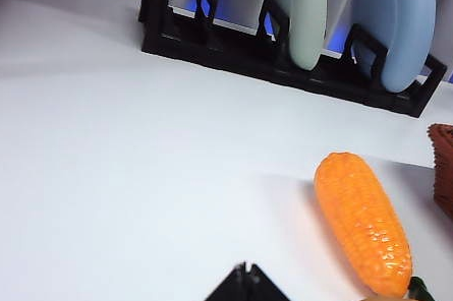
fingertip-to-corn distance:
20.0 cm
